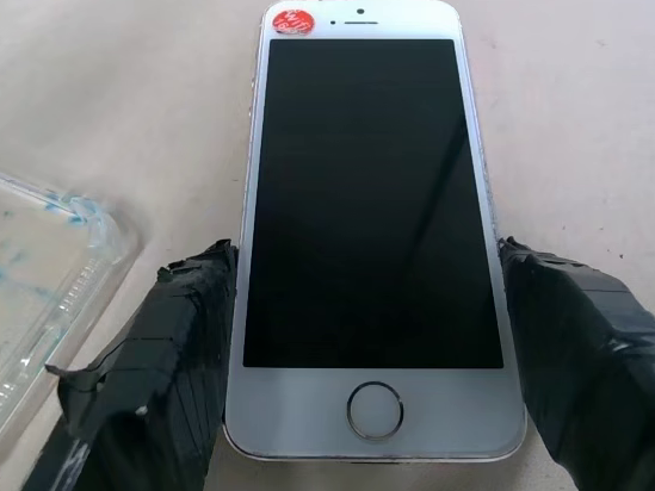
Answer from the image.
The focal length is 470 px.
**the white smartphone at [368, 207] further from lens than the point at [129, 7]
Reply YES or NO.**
NO

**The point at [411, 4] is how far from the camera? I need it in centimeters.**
12.8

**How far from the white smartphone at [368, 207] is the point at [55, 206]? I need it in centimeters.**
7.0

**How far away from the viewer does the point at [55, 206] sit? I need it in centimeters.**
10.5

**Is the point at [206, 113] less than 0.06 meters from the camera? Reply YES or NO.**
NO

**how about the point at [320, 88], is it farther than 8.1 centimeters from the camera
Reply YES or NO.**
YES

